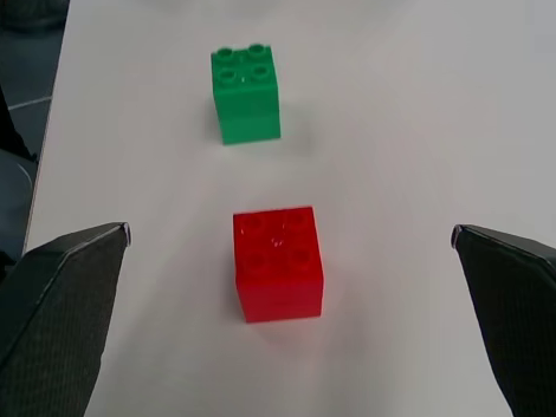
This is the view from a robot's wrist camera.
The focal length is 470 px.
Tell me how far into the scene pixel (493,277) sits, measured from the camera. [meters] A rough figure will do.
Roughly 0.09 meters from the viewpoint.
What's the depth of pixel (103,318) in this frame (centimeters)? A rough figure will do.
About 9 centimeters.
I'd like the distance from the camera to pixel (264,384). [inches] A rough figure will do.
7 inches, roughly.
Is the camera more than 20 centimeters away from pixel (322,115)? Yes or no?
Yes
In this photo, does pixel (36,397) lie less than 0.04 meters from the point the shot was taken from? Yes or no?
No
